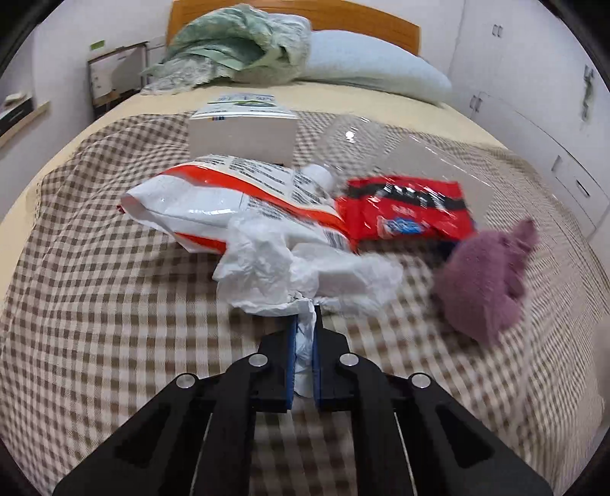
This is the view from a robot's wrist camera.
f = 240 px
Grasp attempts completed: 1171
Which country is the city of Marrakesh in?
Morocco
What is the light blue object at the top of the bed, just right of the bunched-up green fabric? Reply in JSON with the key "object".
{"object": "pillow"}
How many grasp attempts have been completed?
1171 grasp attempts
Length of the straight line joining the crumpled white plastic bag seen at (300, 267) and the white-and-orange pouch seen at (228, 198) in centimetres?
4.6 cm
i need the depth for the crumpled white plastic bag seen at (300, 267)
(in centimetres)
10.5 cm
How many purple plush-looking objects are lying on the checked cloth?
There is one purple plush-looking object on the cloth.
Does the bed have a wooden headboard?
Yes, it does.
